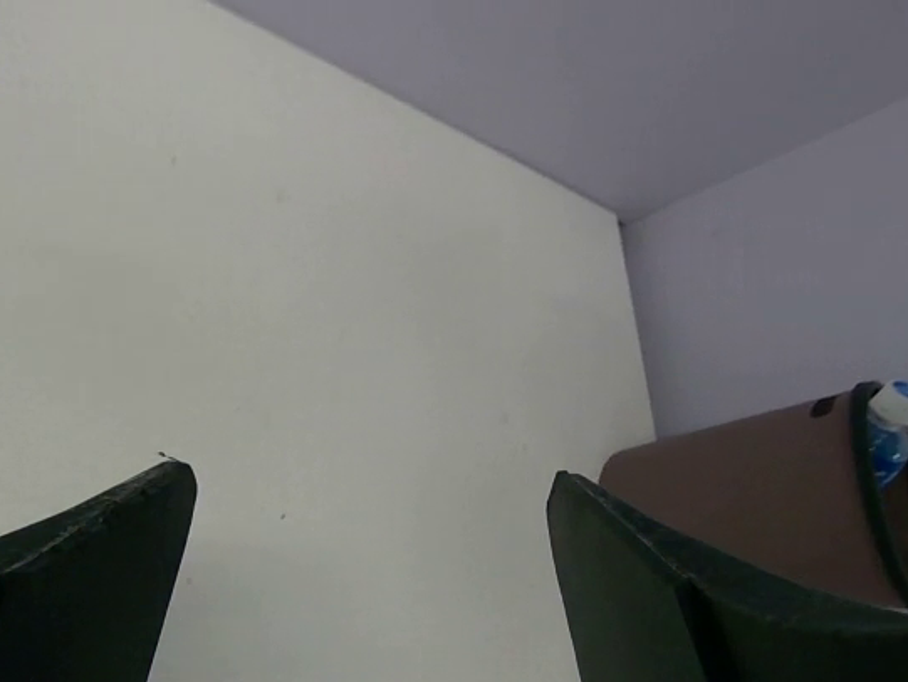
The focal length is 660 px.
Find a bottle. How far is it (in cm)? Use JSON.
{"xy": [900, 402], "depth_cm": 50.0}
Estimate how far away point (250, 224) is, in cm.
46.4
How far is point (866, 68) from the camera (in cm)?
62.7
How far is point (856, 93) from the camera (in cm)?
66.1
